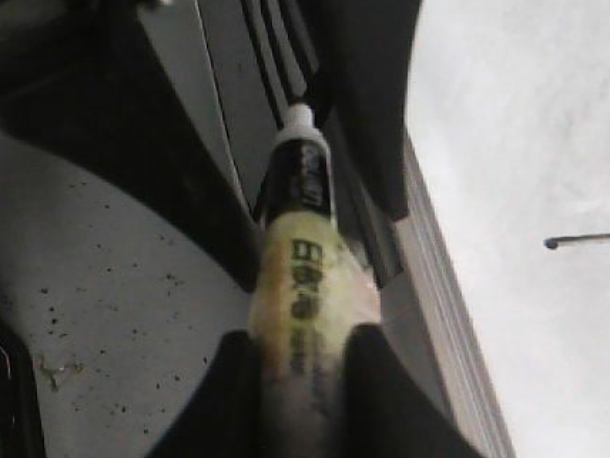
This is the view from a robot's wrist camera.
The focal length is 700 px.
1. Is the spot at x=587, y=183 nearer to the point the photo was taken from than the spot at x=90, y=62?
no
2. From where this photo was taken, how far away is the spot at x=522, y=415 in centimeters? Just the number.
26
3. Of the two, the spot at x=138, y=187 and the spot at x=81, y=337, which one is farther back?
spot at x=81, y=337
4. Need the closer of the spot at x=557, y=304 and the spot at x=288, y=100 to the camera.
spot at x=557, y=304
